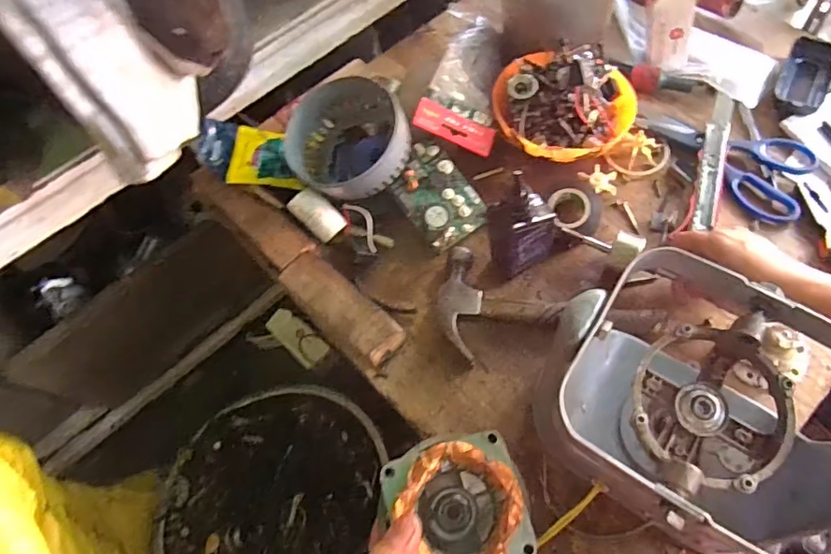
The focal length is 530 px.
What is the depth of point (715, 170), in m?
0.55
